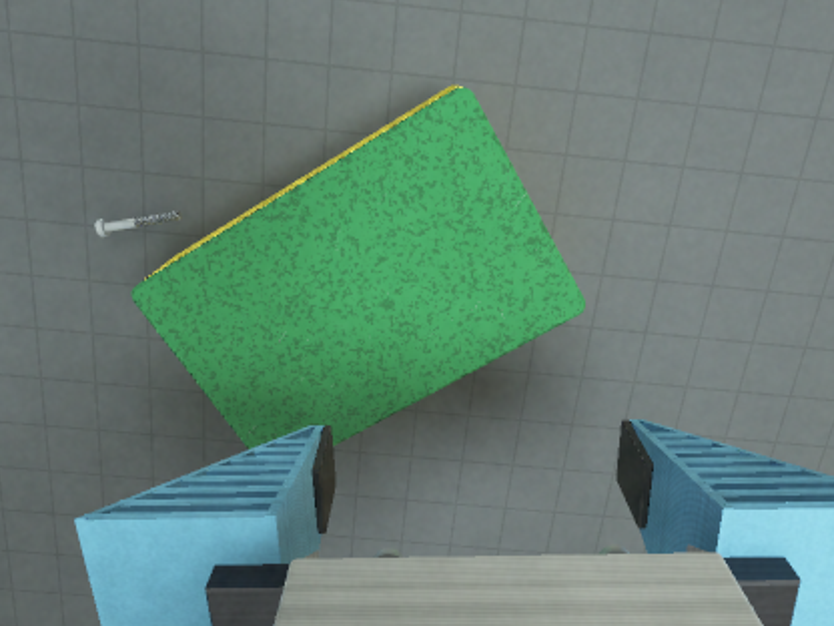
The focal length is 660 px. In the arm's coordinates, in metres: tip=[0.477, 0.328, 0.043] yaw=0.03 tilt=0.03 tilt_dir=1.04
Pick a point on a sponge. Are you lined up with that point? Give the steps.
Sponge: pixel (365, 279)
Where the gripper would land: (456, 335)
Gap right in the picture ≈ -0.027 m
Gap up in the picture ≈ 0.032 m
Picture right, in the arm's axes = (cos(yaw), sin(yaw)) = (cos(0.03), sin(0.03)) = (1.000, 0.030)
Picture up, in the arm's axes = (-sin(yaw), cos(yaw)) = (-0.030, 1.000)
Move = gap right · picture right + gap up · picture up = -0.027 · (1.000, 0.030) + 0.032 · (-0.030, 1.000) = (-0.028, 0.031) m
Target = tip + move = (0.477, 0.328) + (-0.028, 0.031) = (0.449, 0.359) m
Distance to move = √((-0.028)² + 0.031²) = 0.042 m
Lined up (within 0.02 m)? 0.042 ≥ 0.02, so no
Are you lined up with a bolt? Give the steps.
Bolt: pixel (133, 223)
Where the gripper would land: (456, 335)
Gap right in the picture ≈ -0.101 m
Gap up in the picture ≈ 0.042 m
Picture right, in the arm's axes = (cos(yaw), sin(yaw)) = (cos(0.03), sin(0.03)) = (1.000, 0.030)
Picture up, in the arm's axes = (-sin(yaw), cos(yaw)) = (-0.030, 1.000)
Move = gap right · picture right + gap up · picture up = -0.101 · (1.000, 0.030) + 0.042 · (-0.030, 1.000) = (-0.102, 0.039) m
Target = tip + move = (0.477, 0.328) + (-0.102, 0.039) = (0.375, 0.367) m
Distance to move = √((-0.102)² + 0.039²) = 0.109 m
Lined up (within 0.02 m)? 0.109 ≥ 0.02, so no
